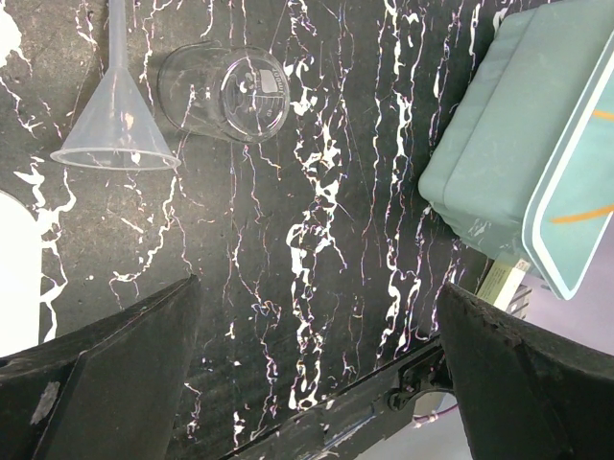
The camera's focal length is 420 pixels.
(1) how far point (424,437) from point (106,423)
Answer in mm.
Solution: 693 millimeters
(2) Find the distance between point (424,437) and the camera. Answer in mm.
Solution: 664 millimeters
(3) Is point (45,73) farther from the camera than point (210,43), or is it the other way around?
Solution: point (210,43)
